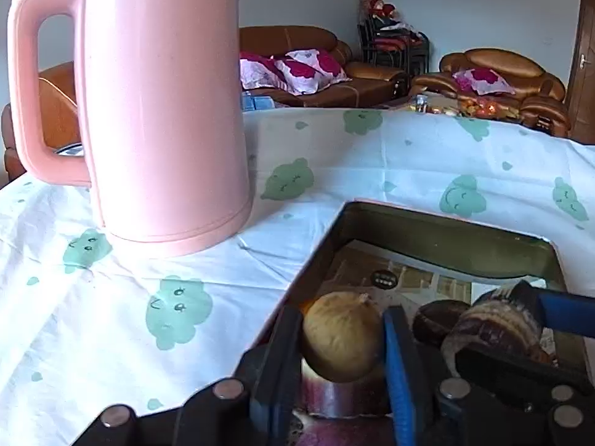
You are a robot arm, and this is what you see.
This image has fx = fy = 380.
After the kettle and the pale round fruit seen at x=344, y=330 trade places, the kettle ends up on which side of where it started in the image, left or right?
right
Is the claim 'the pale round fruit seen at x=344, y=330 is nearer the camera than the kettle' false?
no
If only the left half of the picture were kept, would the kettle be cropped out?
no
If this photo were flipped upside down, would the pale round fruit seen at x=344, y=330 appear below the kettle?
no
